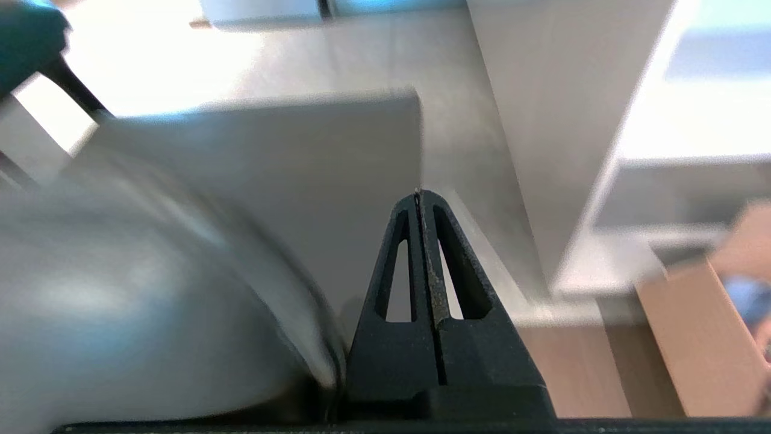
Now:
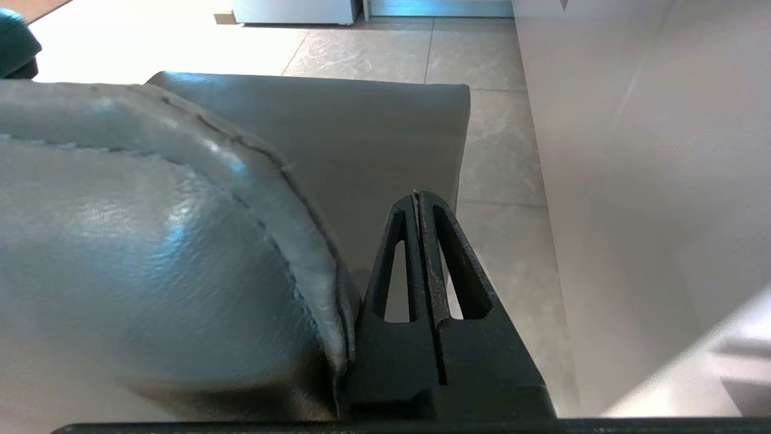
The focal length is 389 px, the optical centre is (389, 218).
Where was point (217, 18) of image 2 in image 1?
[191, 25]
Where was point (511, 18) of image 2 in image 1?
[464, 4]
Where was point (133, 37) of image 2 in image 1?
[113, 50]
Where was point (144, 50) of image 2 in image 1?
[127, 61]
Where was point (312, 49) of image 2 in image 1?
[287, 47]
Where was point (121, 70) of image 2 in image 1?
[108, 80]
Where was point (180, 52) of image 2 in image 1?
[162, 59]
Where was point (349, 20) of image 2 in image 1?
[318, 19]
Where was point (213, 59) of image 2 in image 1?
[195, 62]
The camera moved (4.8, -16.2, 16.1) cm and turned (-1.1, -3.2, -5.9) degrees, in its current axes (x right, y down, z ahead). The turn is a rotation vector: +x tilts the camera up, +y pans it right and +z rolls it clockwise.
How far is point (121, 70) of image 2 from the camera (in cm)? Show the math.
In image 1: (108, 80)
Lens distortion: small
Corrected for the turn = (108, 80) rotated by (1.1, 3.2, 5.9) degrees = (153, 50)
Shift in x = 153 - 121 = 32 px
Pixels from centre = 153 - 389 = -236 px
Depth = (focal length * move right - pixels from centre * move ahead) / shift = (389 * 4.8 - (-236) * 16.1) / 32 = (1867.2 - (-3799.6)) / 32 = 5666.8 / 32 = 177.1 cm
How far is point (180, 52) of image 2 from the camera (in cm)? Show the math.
In image 1: (162, 59)
Lens distortion: small
Corrected for the turn = (162, 59) rotated by (1.1, 3.2, 5.9) degrees = (206, 34)
Shift in x = 206 - 180 = 26 px
Pixels from centre = 206 - 389 = -183 px
Depth = (focal length * move right - pixels from centre * move ahead) / shift = (389 * 4.8 - (-183) * 16.1) / 26 = (1867.2 - (-2946.3)) / 26 = 4813.5 / 26 = 185.1 cm
